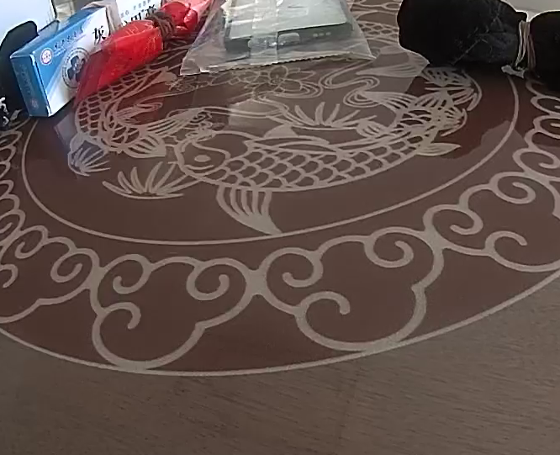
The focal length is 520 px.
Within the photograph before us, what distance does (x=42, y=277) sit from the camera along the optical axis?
17.9 cm

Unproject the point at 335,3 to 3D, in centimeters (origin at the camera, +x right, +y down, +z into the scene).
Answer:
(2.8, -14.2, 30.6)

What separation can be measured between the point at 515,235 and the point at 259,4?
0.770 ft

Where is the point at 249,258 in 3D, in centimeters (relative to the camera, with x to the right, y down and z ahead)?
(-1.0, 1.0, 16.7)

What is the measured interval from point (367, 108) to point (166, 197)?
9.6 centimetres

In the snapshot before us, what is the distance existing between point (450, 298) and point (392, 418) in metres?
0.042

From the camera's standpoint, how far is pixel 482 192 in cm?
17.6

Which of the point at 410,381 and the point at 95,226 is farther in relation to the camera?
the point at 95,226

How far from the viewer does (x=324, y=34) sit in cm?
27.5

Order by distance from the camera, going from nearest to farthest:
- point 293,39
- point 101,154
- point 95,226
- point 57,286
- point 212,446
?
point 212,446
point 57,286
point 95,226
point 101,154
point 293,39

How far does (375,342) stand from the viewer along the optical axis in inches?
5.37

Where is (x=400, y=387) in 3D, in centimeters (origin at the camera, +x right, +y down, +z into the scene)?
(3.0, 4.1, 12.5)

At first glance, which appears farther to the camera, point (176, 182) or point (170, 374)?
point (176, 182)

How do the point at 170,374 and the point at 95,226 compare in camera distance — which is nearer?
the point at 170,374

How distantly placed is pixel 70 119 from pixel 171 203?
12.1cm

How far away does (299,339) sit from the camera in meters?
0.141

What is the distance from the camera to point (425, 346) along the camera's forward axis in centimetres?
13.3

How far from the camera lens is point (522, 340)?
0.129m

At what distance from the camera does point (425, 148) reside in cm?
19.9

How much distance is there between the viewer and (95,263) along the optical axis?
0.179m

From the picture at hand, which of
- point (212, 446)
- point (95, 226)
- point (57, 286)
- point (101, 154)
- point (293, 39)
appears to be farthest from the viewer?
point (293, 39)

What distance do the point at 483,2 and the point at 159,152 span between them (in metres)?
0.160

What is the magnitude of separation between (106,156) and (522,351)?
19.3 cm
